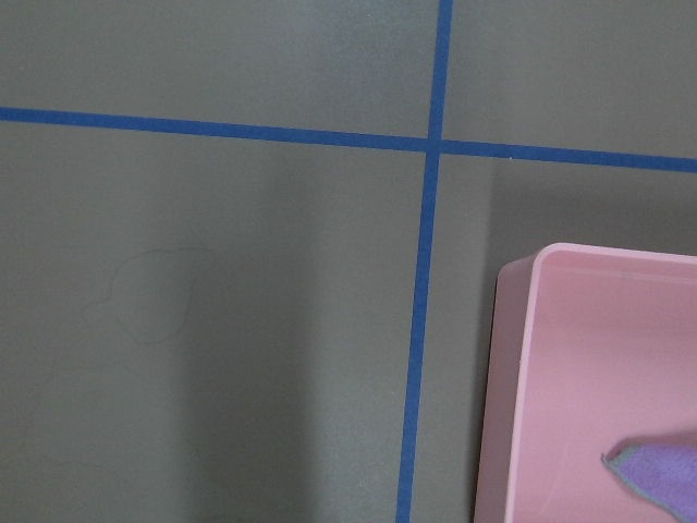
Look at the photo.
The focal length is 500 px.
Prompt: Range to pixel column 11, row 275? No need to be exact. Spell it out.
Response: thirty-eight centimetres

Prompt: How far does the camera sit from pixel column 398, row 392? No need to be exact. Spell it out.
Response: thirty-seven centimetres

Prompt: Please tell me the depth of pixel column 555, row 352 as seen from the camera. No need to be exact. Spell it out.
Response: thirty-six centimetres

